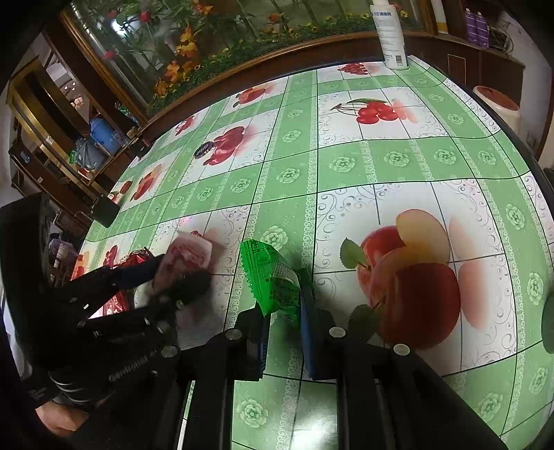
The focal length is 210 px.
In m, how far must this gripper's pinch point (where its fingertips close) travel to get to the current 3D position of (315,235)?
0.049

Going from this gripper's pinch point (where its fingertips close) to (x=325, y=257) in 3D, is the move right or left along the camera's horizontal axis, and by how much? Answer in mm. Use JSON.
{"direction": "right", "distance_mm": 27}

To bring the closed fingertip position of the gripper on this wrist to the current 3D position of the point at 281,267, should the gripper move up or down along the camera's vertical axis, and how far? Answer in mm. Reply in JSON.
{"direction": "up", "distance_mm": 22}

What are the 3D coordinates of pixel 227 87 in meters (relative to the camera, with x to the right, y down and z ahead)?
(-0.298, -0.808, 0.910)

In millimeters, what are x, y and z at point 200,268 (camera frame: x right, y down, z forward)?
(-67, 25, 163)

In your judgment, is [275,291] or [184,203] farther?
[184,203]

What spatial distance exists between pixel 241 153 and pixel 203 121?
24.6 cm

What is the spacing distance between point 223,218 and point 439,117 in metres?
0.260

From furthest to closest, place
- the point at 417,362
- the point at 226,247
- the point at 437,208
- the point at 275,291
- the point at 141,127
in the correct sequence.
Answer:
the point at 141,127
the point at 226,247
the point at 437,208
the point at 275,291
the point at 417,362

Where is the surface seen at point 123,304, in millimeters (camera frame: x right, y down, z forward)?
(-177, 74, 179)

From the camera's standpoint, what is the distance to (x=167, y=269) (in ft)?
0.508

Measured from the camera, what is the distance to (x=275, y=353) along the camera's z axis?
0.117 m

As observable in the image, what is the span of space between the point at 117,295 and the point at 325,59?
115.1cm

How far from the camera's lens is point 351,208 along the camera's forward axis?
14.9cm

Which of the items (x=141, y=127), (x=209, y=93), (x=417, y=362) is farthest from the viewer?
(x=141, y=127)

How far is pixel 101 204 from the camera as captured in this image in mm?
318

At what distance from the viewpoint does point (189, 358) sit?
0.066 m

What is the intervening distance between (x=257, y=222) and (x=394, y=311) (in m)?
0.124

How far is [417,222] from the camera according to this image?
0.405 ft

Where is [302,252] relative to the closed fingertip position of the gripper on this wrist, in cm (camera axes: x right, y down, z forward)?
(1.2, -2.6, 1.7)

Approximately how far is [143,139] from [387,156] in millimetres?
624

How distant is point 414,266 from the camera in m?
0.111

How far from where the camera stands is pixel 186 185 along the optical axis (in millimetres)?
265

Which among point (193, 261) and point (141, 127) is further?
point (141, 127)

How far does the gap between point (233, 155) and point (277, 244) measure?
0.516 ft

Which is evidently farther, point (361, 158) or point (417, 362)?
point (361, 158)

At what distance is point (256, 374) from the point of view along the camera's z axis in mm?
65
